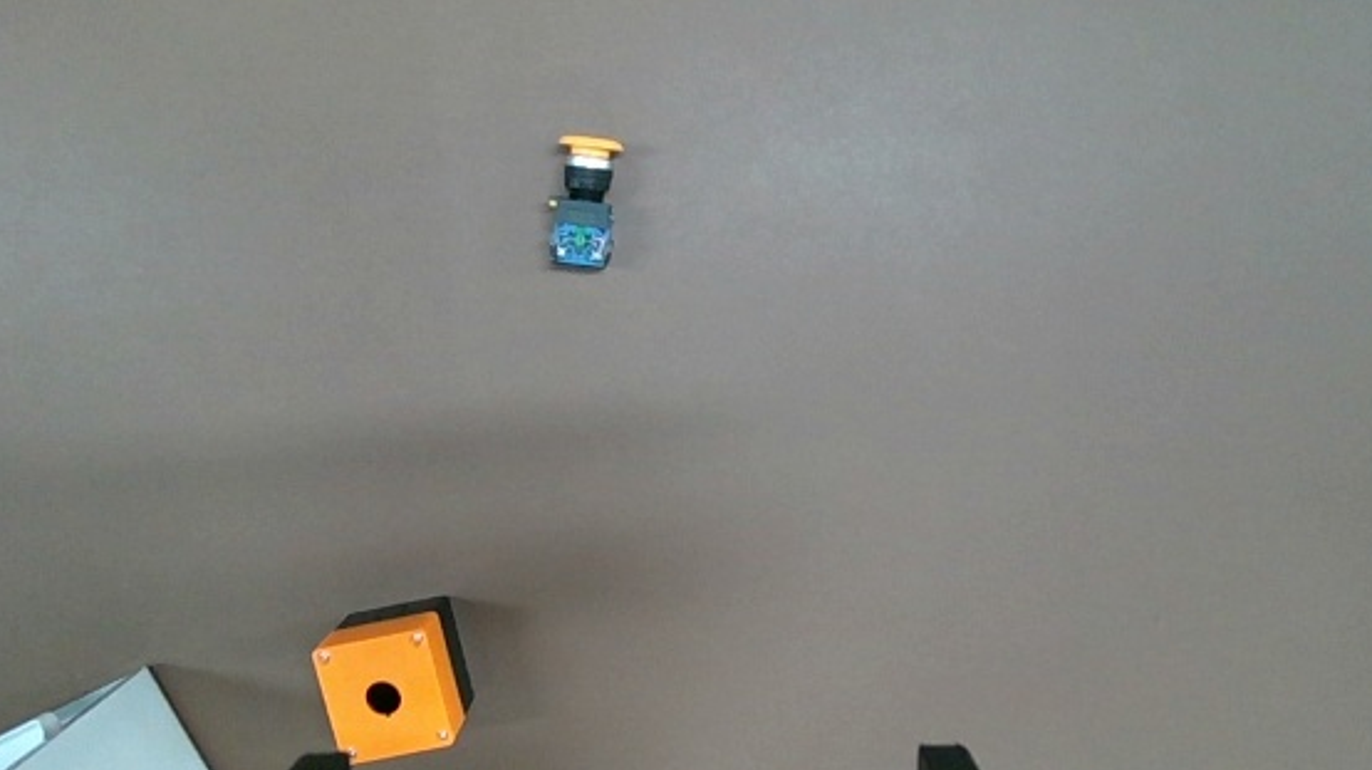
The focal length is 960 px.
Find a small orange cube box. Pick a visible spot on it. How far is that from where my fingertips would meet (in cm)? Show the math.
Where the fingertips would meet: at (636, 766), depth: about 16.4 cm
Small orange cube box: at (392, 672), depth: about 58.1 cm
Forward = object depth - fingertip depth = 58.1 - 16.4 = 41.7 cm
Right of the fingertips: about -17.6 cm
Down from the fingertips: about 9.5 cm
Straight-line distance = sqrt(forward^2 + right^2 + down^2) = sqrt(41.7^2 + (-17.6)^2 + 9.5^2) = 46.2 cm
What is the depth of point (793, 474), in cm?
62.8
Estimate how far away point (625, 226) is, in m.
0.602
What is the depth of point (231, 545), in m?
0.630
